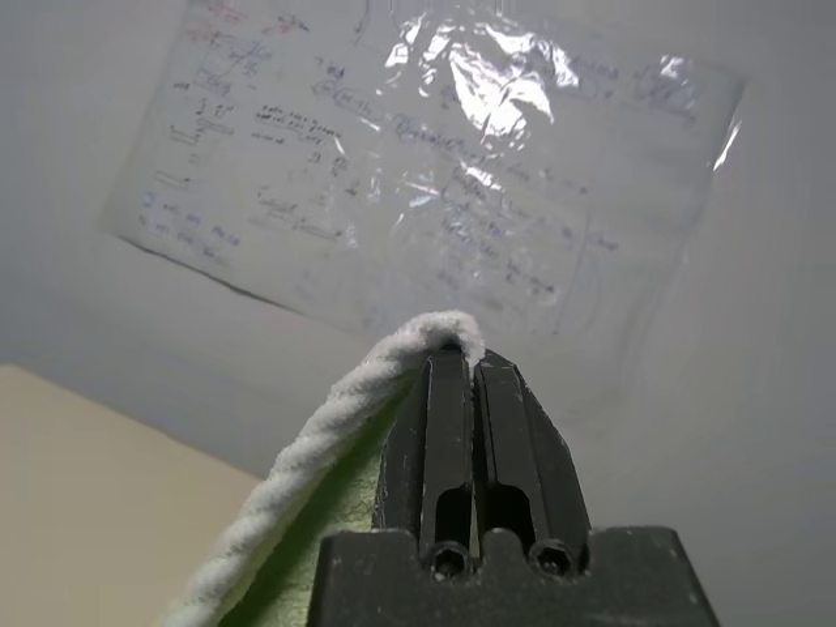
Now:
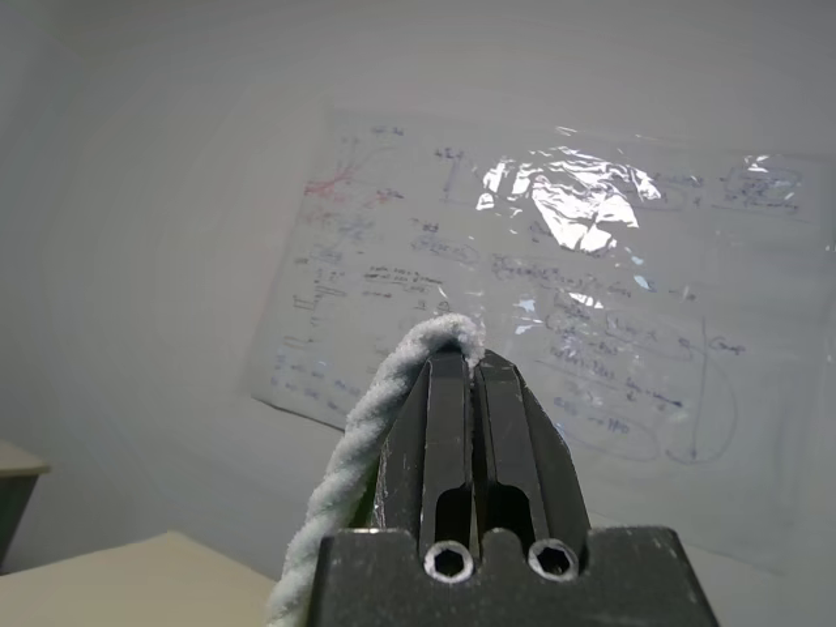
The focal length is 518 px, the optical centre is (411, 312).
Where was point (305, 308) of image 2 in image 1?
[183, 143]
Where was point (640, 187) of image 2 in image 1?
[558, 68]
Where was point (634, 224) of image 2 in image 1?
[544, 107]
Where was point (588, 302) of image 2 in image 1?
[486, 180]
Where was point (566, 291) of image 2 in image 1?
[467, 166]
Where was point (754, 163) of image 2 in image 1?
[668, 66]
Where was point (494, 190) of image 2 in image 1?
[410, 41]
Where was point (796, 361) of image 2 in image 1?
[657, 263]
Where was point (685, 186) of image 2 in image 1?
[600, 76]
